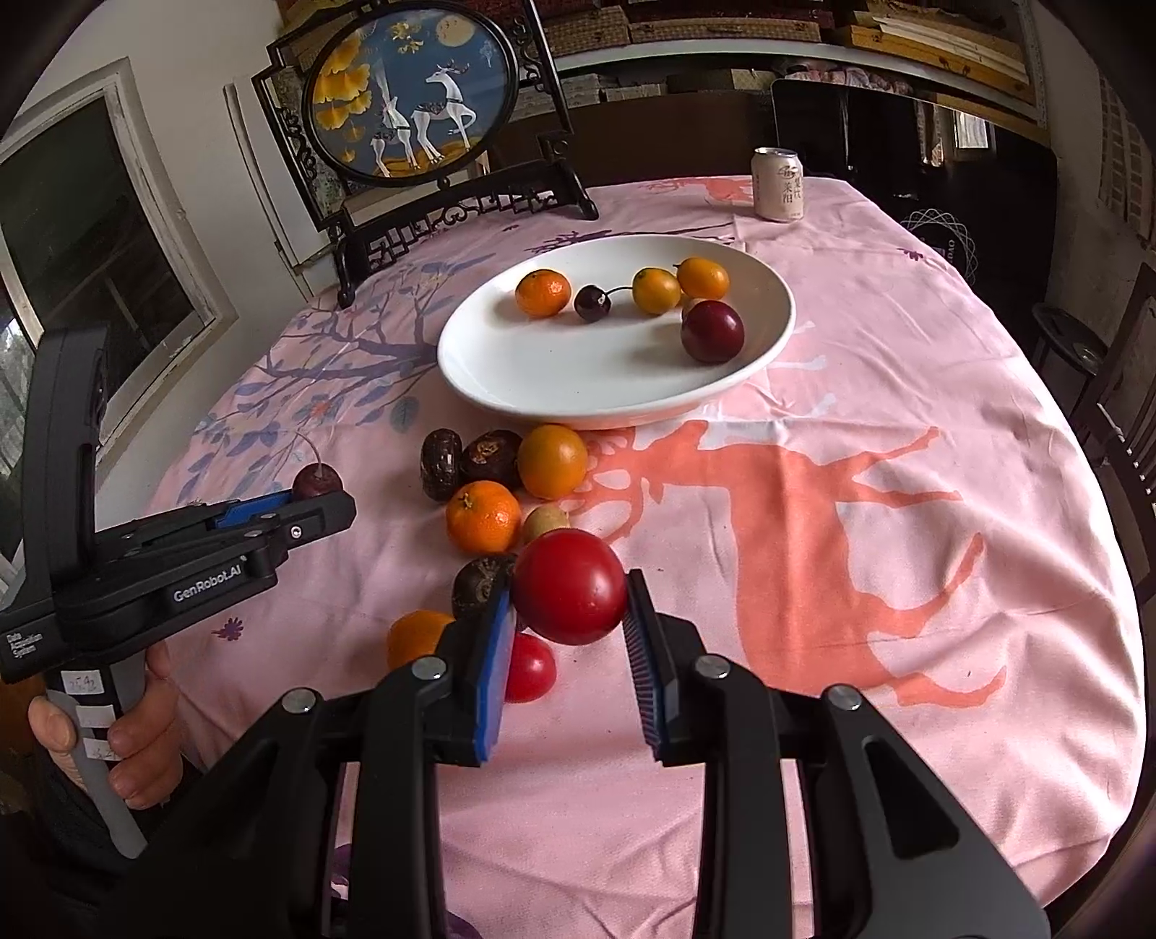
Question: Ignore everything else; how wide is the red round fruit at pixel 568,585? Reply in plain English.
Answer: Just about 29 mm.

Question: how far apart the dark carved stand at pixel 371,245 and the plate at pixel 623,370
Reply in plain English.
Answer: Straight line: 531 mm.

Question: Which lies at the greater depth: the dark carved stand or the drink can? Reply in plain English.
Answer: The dark carved stand, it's more distant.

